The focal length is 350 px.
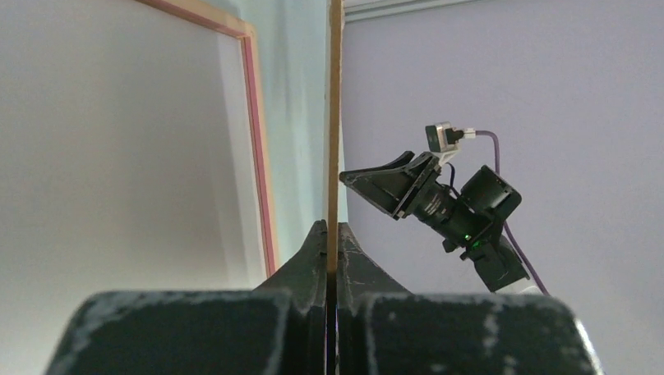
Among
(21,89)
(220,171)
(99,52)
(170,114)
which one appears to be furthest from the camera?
(220,171)

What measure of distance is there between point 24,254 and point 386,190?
0.383 m

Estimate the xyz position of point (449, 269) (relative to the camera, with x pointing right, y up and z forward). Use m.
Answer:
(0.289, -0.201, 0.860)

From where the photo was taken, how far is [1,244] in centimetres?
19.7

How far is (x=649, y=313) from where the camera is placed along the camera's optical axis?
729 mm

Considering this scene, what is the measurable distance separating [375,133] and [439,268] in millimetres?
371

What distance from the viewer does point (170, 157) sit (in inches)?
12.20

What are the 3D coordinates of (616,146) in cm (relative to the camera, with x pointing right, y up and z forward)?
(59.0, 8.5, 70.9)

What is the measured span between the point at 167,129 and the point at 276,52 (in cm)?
24.3

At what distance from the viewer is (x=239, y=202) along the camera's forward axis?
405 mm

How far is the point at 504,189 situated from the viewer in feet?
1.580

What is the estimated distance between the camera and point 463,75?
0.782m

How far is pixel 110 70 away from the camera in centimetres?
25.8

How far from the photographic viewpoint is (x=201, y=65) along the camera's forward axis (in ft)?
1.150

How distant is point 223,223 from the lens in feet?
1.234

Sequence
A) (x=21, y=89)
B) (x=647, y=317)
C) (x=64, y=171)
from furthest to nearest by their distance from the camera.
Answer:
(x=647, y=317), (x=64, y=171), (x=21, y=89)

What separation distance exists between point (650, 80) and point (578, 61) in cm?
13.5

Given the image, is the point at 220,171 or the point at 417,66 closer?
the point at 220,171

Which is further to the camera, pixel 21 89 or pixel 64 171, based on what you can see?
pixel 64 171

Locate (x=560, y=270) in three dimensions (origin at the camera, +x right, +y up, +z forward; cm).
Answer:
(51.4, -18.6, 77.7)

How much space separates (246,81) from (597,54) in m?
0.715

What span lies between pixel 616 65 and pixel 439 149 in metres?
0.496

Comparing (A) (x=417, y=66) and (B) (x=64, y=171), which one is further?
(A) (x=417, y=66)
